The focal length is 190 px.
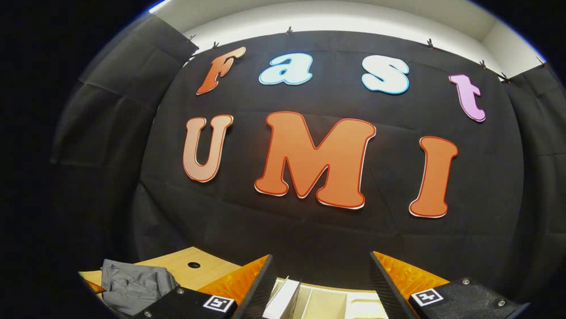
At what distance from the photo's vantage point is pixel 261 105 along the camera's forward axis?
0.656 m

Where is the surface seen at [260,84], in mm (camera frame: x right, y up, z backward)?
(-102, 342, -680)

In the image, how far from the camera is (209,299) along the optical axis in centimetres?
6.3

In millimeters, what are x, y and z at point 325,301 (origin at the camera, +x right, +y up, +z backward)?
(75, -346, -276)

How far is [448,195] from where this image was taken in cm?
37.8

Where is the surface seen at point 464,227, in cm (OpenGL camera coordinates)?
(59.0, -23.9, -33.2)

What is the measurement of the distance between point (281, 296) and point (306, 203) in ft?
1.169

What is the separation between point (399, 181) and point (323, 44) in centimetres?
68.7

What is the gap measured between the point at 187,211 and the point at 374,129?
2.784 feet

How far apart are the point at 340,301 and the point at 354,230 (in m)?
0.263

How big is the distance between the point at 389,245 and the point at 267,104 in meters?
0.686

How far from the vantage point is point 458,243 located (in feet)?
1.087

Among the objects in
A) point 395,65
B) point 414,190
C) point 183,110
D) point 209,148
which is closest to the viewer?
point 414,190

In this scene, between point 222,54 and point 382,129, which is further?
point 222,54

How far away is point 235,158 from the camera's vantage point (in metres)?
0.661

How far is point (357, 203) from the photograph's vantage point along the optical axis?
486 mm

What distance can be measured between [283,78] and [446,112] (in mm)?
611

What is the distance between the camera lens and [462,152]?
37.4 cm

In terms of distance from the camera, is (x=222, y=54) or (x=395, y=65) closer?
(x=395, y=65)

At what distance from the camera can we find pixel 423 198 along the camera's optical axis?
41.0cm

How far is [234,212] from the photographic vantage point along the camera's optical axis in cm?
64.5

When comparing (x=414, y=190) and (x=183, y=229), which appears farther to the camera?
(x=183, y=229)

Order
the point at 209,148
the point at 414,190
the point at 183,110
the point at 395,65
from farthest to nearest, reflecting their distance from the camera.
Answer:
the point at 183,110 → the point at 209,148 → the point at 395,65 → the point at 414,190
